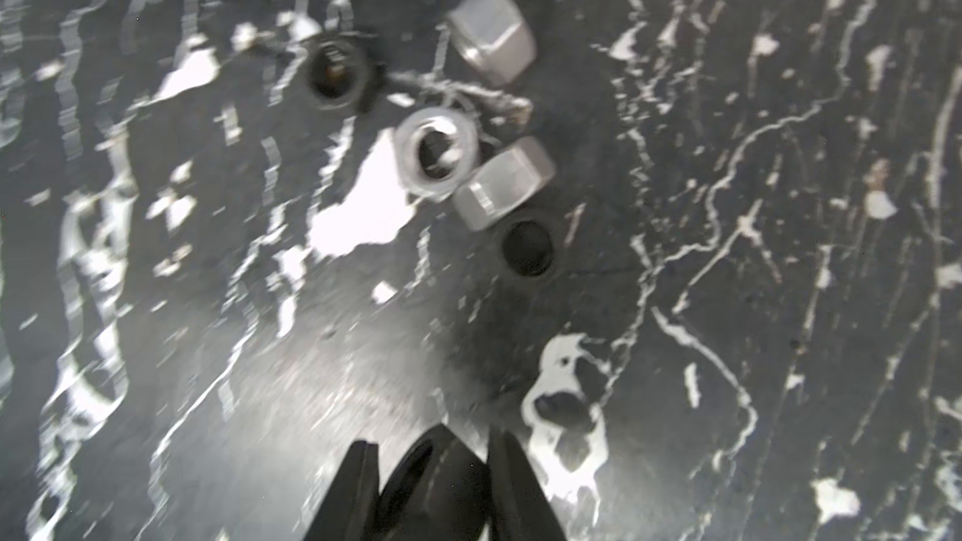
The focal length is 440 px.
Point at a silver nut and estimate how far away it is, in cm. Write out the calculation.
Pixel: (493, 39)
Edges: (461, 1), (526, 67)
Apparent size = √((526 − 461)² + (67 − 1)²) = 93 px
Real size ≈ 2.3 cm
Depth = focal length × real size / apparent size = 440 × 2.3 / 93 = 10.9 cm
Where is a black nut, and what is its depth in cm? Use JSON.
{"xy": [432, 509], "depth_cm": 7.1}
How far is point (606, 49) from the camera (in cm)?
12.8
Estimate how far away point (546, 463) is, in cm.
12.9
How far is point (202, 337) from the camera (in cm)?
14.7
